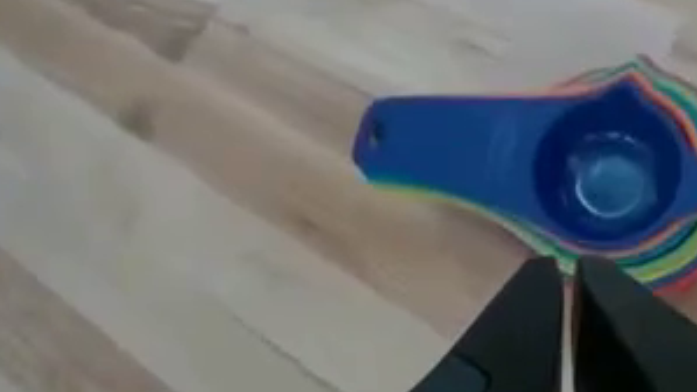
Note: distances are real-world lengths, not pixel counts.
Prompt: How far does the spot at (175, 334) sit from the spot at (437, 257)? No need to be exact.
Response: approximately 14cm

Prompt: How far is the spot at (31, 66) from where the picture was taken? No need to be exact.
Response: approximately 50cm

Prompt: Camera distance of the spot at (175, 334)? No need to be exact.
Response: approximately 39cm

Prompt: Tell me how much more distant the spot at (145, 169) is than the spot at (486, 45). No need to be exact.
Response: approximately 7cm

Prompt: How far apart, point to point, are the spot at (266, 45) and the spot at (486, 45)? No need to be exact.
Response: approximately 12cm

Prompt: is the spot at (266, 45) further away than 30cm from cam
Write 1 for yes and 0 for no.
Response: 1

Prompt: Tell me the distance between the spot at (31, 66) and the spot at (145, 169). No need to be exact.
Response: approximately 13cm

